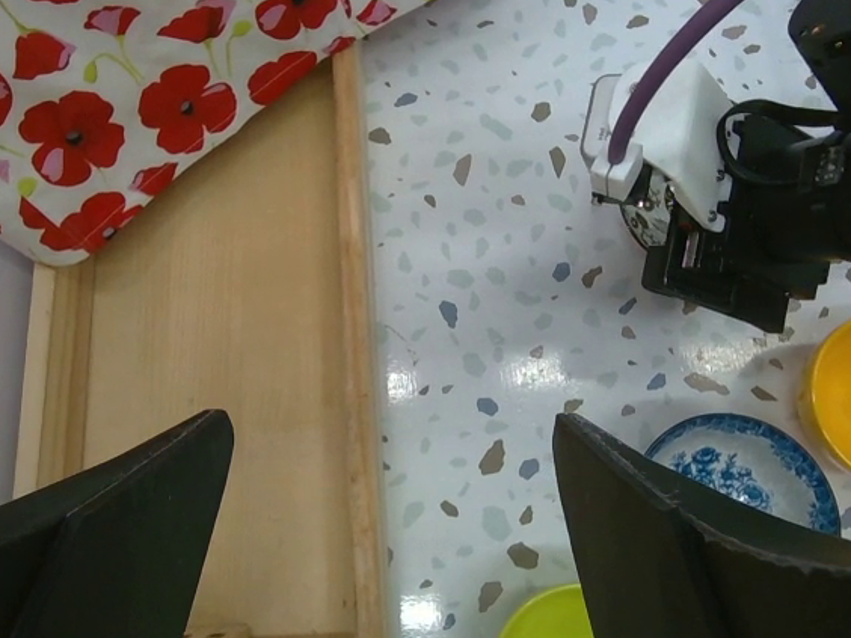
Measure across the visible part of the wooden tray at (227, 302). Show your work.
Real span: about 23.8 cm
Edges: (26, 378), (373, 364)
Span in pixels = sqrt((373 - 26)^2 + (378 - 364)^2) = 347 px
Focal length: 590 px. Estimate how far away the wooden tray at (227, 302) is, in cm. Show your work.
Distance from the camera = focal length * real span / span in pixels = 590 * 23.8 / 347 = 40.5 cm
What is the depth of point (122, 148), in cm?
39.0
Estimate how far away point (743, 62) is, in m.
0.468
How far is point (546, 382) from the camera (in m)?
0.421
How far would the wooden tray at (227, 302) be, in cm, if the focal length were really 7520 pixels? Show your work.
Distance from the camera = focal length * real span / span in pixels = 7520 * 23.8 / 347 = 515.8 cm
